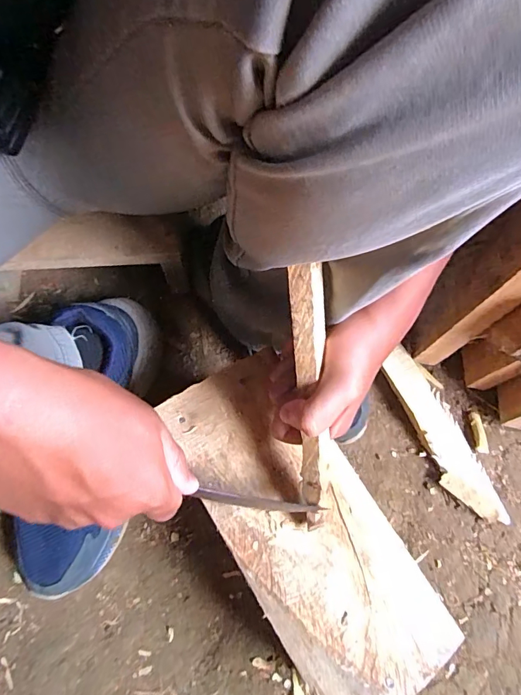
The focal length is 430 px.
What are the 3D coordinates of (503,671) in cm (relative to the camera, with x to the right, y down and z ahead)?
(23.1, 30.9, 40.4)

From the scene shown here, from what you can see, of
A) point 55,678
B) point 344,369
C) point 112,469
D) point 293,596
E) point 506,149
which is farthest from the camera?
point 55,678

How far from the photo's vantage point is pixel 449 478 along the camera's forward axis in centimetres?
46.2

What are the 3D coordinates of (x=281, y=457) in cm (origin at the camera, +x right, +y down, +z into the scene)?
(1.7, 9.0, 34.9)

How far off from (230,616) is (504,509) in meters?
0.305

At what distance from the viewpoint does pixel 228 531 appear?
0.329 meters

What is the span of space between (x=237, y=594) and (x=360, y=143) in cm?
43.1

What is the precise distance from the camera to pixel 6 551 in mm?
438

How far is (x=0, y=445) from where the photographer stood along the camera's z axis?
18.5 cm

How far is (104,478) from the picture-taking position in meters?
0.218

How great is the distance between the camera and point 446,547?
17.74 inches

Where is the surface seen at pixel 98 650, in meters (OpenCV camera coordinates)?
(-0.153, 0.287, 0.404)

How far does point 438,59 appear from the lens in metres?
0.101

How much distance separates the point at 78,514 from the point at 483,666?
16.43 inches

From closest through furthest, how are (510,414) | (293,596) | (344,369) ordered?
(344,369), (293,596), (510,414)

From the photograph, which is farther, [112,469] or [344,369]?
[344,369]

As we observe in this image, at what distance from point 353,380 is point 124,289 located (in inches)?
14.32

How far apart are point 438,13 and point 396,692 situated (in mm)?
376

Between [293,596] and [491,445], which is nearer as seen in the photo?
[293,596]

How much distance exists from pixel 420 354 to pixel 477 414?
10.4 cm

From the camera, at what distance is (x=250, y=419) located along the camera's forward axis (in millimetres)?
359

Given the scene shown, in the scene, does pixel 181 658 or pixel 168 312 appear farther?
pixel 168 312

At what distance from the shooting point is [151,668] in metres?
0.399
